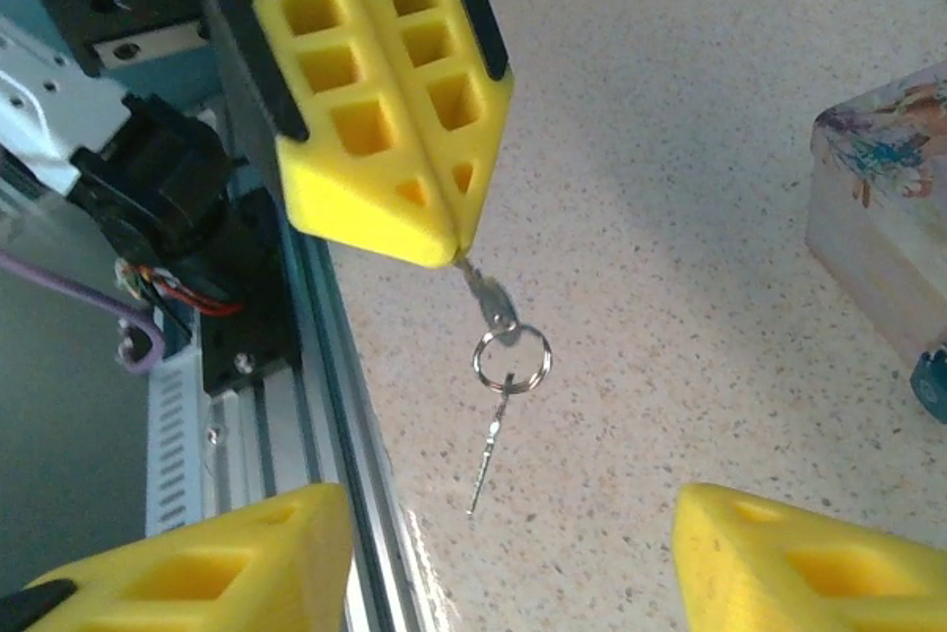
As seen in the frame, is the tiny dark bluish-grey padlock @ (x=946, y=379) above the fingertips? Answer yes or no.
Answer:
yes
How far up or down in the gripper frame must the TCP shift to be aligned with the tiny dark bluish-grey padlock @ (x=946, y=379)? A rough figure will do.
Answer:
3 in down
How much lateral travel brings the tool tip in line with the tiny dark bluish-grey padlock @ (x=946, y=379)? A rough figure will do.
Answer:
7 in right
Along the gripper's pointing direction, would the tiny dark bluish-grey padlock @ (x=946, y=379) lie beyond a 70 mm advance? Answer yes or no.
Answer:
yes
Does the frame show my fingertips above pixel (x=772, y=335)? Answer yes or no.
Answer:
no
